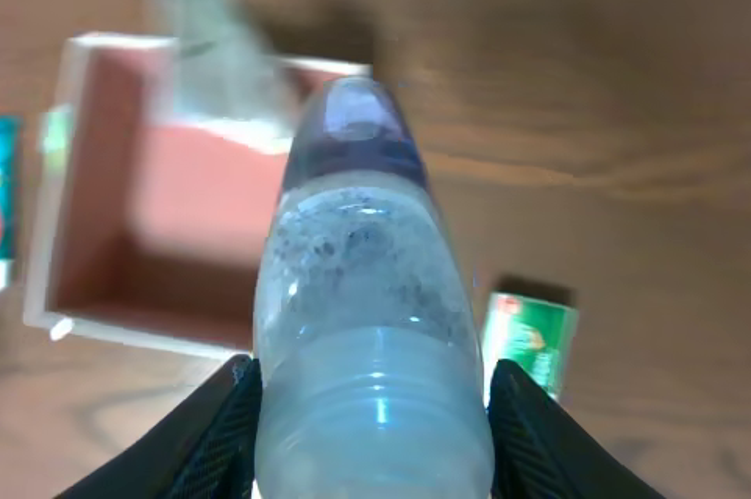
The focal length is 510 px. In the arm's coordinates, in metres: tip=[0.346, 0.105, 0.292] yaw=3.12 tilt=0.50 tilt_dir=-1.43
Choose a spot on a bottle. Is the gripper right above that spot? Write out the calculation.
Bottle: at (375, 431)
Spot straight below the gripper: (367, 401)
Gap right in the image ≈ 0.004 m
Gap up in the image ≈ 0.004 m
Image right, in the arm's axes = (cos(yaw), sin(yaw)) = (cos(3.12), sin(3.12)) = (-1.000, 0.022)
Image up, in the arm's axes = (-sin(yaw), cos(yaw)) = (-0.022, -1.000)
Move = gap right × image right + gap up × image up = 0.004 × (-1.000, 0.022) + 0.004 × (-0.022, -1.000) = (-0.004, -0.004) m
Goal = tip + move = (0.346, 0.105) + (-0.004, -0.004) = (0.342, 0.101) m
Distance to move = √((-0.004)² + (-0.004)²) = 0.006 m
Lined up (within 0.02 m)? 0.006 < 0.02, so yes
